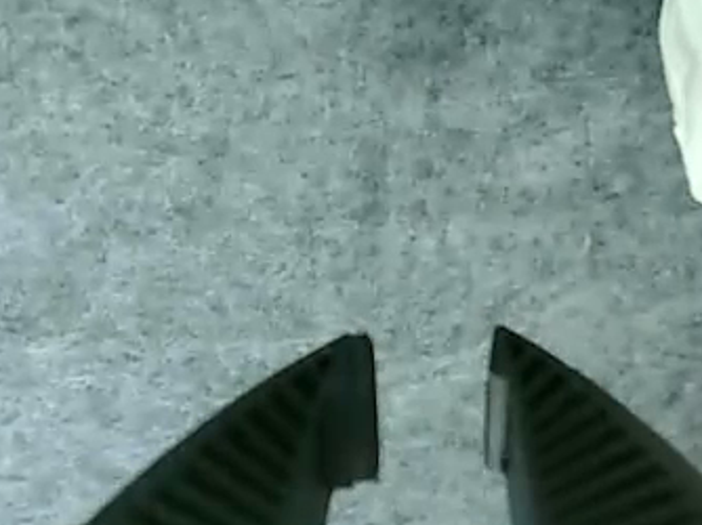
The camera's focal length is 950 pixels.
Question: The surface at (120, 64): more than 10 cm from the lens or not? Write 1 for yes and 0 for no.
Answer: 1

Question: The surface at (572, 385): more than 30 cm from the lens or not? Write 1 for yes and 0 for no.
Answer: 0

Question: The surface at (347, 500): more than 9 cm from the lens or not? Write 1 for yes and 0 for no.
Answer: 1

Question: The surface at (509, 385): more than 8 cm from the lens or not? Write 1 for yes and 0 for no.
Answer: 1

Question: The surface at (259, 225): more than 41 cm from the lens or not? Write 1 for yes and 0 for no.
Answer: 0

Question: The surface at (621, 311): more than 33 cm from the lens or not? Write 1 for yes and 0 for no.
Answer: 0

